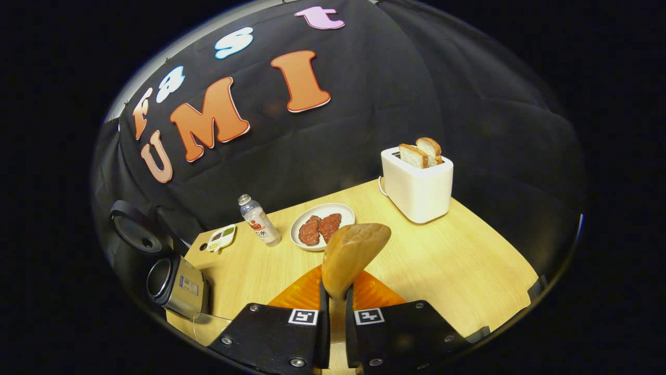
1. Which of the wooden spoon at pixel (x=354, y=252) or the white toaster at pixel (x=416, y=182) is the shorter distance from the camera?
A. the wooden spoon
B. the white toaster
A
